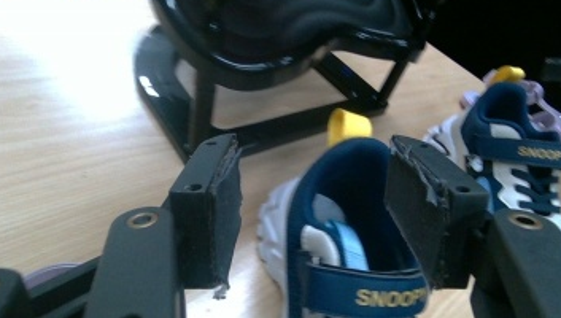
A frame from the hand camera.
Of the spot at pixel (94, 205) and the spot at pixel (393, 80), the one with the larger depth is the spot at pixel (393, 80).
